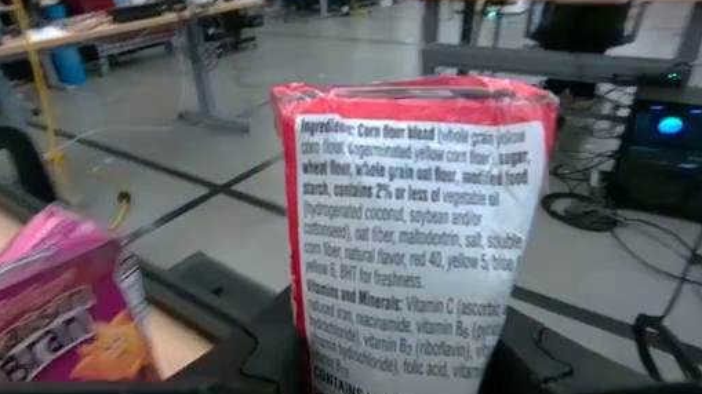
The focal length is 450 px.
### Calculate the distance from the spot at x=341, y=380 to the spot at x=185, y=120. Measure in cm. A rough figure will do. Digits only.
333

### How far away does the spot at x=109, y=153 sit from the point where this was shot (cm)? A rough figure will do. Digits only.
269

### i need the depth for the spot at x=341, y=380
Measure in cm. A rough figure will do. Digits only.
7

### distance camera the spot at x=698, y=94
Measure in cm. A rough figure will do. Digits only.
182

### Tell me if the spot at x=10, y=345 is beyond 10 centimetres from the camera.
Yes

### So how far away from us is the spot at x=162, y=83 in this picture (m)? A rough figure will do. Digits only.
4.01

